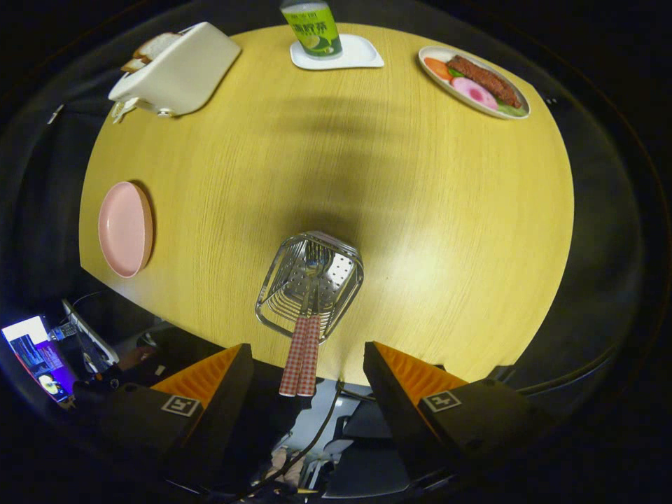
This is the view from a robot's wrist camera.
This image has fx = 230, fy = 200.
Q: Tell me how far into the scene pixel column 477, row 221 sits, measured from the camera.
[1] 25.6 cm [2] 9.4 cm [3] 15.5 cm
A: 1
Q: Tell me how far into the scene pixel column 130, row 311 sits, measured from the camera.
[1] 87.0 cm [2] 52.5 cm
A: 1
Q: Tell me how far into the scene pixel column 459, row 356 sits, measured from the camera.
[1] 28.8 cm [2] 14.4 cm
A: 1
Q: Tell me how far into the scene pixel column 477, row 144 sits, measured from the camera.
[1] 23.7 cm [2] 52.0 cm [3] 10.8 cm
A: 1
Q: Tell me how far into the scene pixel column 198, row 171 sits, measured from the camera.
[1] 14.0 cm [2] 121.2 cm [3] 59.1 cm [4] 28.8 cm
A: 4
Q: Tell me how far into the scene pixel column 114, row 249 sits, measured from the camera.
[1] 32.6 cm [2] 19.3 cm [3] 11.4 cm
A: 1
